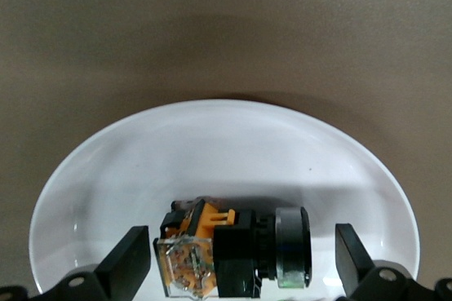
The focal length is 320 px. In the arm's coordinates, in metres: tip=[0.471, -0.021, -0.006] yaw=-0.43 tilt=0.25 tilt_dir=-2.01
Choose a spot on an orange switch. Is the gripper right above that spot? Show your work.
Orange switch: pixel (232, 250)
Where the gripper would land: (242, 230)
Error right in the image: about -0.002 m
Error up in the image: about 0.013 m (measured parallel to the ground, though from here the point appears below the landing spot)
Image right, in the arm's axes = (cos(yaw), sin(yaw)) = (cos(-0.43), sin(-0.43)) = (0.909, -0.417)
Image up, in the arm's axes = (-sin(yaw), cos(yaw)) = (0.417, 0.909)
Move = error right * image right + error up * image up = -0.002 * (0.909, -0.417) + 0.013 * (0.417, 0.909) = (0.004, 0.013) m
Target = tip + move = (0.471, -0.021) + (0.004, 0.013) = (0.475, -0.008) m
Length of the move = sqrt(0.004^2 + 0.013^2) = 0.014 m
Lined up (within 0.02 m)? 0.014 < 0.02, so yes
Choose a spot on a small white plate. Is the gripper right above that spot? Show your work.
Small white plate: pixel (221, 130)
Where the gripper would land: (242, 230)
Error right in the image: about -0.007 m
Error up in the image: about 0.057 m
Image right, in the arm's axes = (cos(yaw), sin(yaw)) = (cos(-0.43), sin(-0.43)) = (0.909, -0.417)
Image up, in the arm's axes = (-sin(yaw), cos(yaw)) = (0.417, 0.909)
Move = error right * image right + error up * image up = -0.007 * (0.909, -0.417) + 0.057 * (0.417, 0.909) = (0.017, 0.055) m
Target = tip + move = (0.471, -0.021) + (0.017, 0.055) = (0.488, 0.034) m
Length of the move = sqrt(0.017^2 + 0.055^2) = 0.058 m
Lined up (within 0.02 m)? 0.058 >= 0.02, so no
